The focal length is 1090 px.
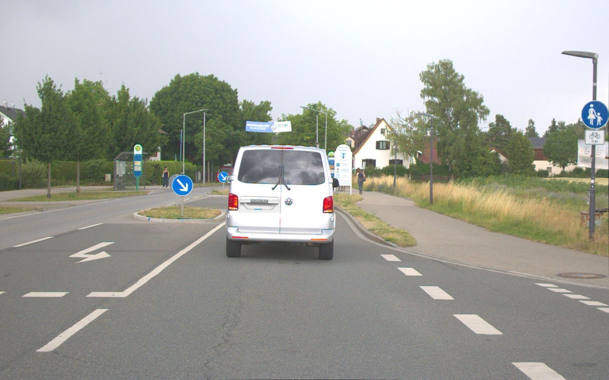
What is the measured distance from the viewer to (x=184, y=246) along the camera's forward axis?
68.5ft

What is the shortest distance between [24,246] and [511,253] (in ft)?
30.9

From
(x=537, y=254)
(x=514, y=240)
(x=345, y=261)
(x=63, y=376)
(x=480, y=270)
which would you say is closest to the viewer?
(x=63, y=376)

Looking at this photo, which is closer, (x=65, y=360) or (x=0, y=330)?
(x=65, y=360)

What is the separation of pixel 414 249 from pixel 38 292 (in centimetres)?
1055

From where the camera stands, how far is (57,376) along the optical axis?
795 cm

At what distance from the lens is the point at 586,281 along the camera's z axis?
16.4m

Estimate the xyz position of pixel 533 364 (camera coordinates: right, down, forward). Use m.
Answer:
(1.83, 1.40, 8.62)

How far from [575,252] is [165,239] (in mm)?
8449

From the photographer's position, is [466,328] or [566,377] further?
[466,328]

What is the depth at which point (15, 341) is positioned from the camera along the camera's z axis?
954 centimetres

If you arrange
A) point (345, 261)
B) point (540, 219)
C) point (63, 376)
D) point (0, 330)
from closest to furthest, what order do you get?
point (63, 376)
point (0, 330)
point (345, 261)
point (540, 219)

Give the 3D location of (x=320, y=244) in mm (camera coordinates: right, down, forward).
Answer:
(306, 973, 18134)

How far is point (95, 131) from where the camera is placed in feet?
193

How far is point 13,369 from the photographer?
26.7ft

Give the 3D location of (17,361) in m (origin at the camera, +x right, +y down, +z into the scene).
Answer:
(-2.25, 1.38, 8.59)

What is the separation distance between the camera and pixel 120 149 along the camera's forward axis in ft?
249

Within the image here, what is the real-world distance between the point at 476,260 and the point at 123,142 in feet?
189

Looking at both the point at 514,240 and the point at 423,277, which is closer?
the point at 423,277

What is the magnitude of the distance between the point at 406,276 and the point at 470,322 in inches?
192

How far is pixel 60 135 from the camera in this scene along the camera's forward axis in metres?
57.2

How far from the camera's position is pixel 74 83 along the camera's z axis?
59.1 m

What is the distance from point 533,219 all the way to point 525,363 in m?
21.9
